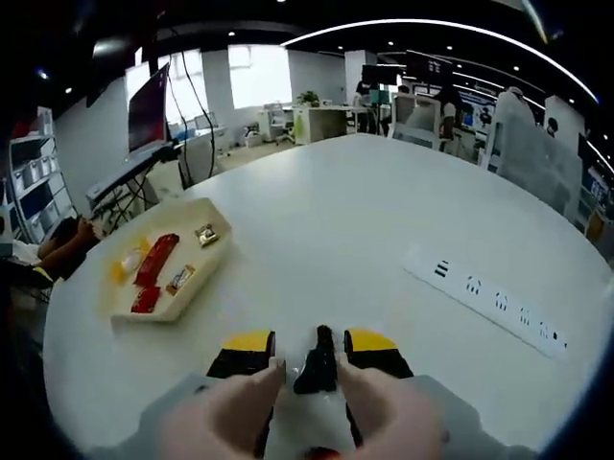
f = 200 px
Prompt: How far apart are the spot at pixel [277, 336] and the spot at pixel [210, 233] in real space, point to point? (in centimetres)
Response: 15.6 centimetres

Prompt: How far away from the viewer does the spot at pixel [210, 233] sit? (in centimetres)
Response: 23.2 centimetres

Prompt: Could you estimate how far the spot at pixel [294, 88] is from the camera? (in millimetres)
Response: 4255 millimetres

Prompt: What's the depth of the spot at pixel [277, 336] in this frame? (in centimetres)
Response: 14.3 centimetres

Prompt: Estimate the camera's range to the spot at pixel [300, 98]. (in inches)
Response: 130.4 inches

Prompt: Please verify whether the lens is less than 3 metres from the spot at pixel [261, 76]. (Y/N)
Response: N

